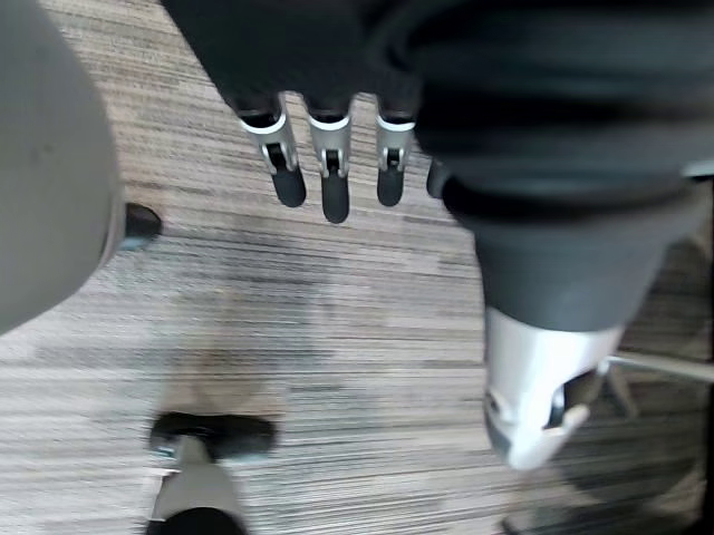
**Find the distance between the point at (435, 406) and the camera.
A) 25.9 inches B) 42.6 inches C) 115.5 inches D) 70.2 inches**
A

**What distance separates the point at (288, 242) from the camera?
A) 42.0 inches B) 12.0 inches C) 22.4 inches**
C

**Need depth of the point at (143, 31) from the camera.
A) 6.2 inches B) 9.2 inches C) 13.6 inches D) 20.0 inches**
D

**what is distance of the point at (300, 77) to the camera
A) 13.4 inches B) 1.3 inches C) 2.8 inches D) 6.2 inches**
C

